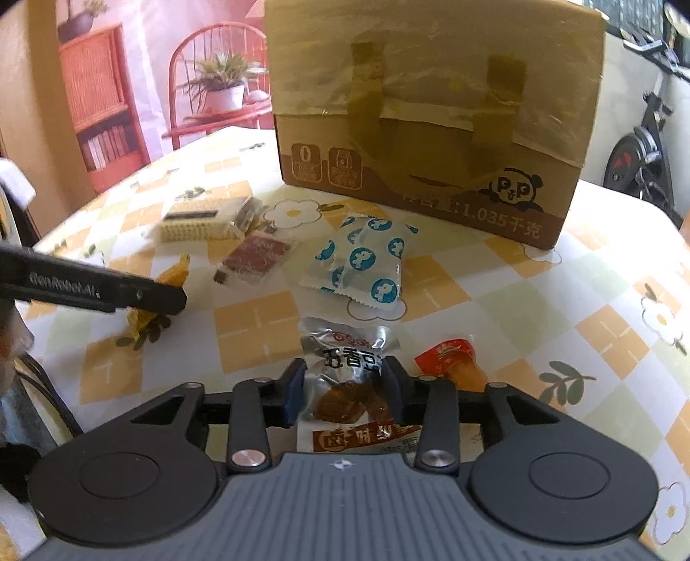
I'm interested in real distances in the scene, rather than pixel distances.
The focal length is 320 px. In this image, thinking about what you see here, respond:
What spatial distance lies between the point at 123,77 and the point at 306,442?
3.813ft

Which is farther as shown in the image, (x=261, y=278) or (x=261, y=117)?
(x=261, y=117)

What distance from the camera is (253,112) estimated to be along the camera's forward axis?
3.558 feet

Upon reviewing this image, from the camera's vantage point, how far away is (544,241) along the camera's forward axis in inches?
10.17

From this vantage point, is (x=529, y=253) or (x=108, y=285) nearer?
(x=108, y=285)

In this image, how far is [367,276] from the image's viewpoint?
0.217 m

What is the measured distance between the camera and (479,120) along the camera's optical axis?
22.1 centimetres

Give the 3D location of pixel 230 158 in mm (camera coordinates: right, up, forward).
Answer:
(-183, 209, 475)

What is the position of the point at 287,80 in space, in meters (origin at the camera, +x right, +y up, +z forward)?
(-0.056, 0.210, 0.277)

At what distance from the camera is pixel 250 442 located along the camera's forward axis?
62 millimetres

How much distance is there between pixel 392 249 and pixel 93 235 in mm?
375

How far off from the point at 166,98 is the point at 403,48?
1.012 metres

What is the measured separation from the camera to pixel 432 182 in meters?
0.280

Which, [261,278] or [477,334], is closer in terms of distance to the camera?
[477,334]

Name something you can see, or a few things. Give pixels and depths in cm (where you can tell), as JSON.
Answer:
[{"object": "brown sachet", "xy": [257, 257], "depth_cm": 26.4}, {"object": "wafer pack", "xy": [199, 222], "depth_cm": 28.2}, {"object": "box", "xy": [431, 108], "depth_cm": 23.4}, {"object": "blue-dotted pouch", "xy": [367, 263], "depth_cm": 21.9}, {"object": "red snack", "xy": [451, 358]}]

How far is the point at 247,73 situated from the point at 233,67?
6.1cm

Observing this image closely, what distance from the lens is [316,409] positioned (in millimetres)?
115

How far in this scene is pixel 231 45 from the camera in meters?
0.871
